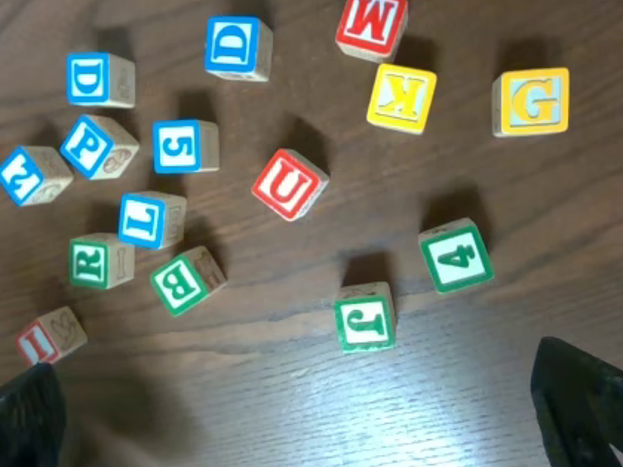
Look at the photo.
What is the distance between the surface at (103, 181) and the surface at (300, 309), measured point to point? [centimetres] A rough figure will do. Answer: 16 cm
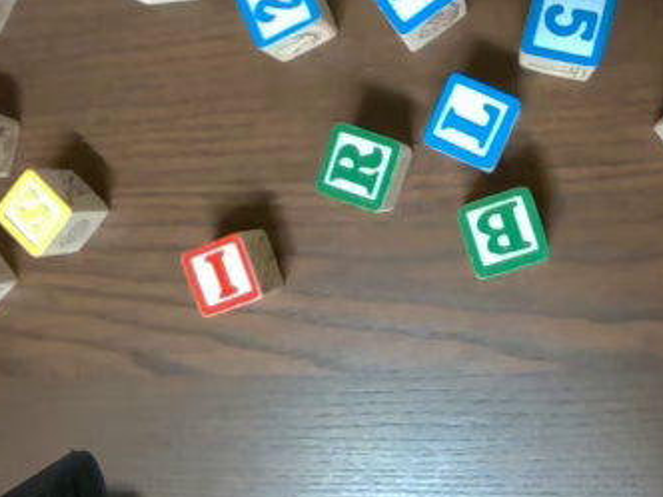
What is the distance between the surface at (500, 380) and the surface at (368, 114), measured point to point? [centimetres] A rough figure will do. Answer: 13 cm
